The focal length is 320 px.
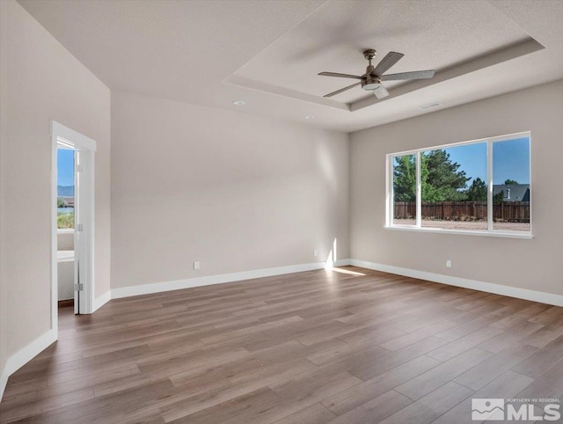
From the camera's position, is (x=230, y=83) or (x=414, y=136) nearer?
(x=230, y=83)

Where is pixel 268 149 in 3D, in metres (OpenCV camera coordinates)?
(-0.24, -1.17, 5.98)

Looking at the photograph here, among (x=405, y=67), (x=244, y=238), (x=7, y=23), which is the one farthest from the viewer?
(x=244, y=238)

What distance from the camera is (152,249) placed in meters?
4.81

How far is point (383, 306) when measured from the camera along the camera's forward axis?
4180mm

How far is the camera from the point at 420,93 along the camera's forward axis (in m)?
4.59

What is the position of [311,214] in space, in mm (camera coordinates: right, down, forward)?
(622, 45, 6586)

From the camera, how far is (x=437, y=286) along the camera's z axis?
5242mm

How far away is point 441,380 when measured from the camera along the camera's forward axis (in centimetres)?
241

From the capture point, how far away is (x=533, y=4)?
253 centimetres

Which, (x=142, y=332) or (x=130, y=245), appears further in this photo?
(x=130, y=245)

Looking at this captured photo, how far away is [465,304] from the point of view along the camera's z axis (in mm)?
4246

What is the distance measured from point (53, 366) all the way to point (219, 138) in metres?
3.83

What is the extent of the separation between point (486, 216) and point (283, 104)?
3.62 meters

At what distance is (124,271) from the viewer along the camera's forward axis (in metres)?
4.61

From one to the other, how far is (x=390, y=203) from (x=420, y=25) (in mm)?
3870

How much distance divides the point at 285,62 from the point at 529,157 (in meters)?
3.62

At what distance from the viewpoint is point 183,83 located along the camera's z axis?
4.21 meters

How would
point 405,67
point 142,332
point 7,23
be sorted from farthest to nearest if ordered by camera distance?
point 405,67, point 142,332, point 7,23

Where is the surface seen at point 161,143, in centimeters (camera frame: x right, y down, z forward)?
(-182, -103, 488)

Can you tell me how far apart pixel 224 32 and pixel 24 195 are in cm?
225

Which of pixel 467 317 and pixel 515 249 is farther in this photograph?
pixel 515 249

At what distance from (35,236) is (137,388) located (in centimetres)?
164
